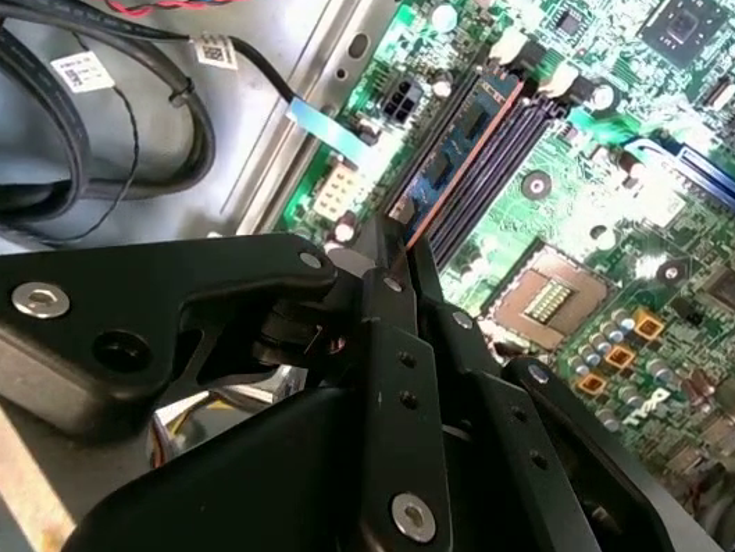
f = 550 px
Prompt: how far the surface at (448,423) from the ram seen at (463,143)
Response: 9.1 centimeters.

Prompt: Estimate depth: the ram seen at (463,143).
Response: 16.1 centimeters.

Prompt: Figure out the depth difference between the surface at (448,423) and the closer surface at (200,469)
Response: 3.5 centimeters.

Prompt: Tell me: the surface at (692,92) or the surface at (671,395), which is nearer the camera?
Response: The surface at (692,92).

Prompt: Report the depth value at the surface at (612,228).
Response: 22.4 centimeters.

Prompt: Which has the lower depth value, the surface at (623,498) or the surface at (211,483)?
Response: The surface at (211,483).

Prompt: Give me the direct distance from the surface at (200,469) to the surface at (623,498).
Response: 6.9 centimeters.

